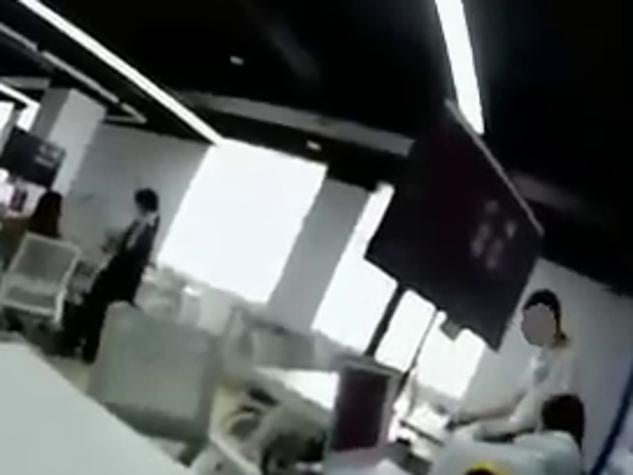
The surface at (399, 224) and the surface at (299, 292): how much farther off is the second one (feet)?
13.5 ft.

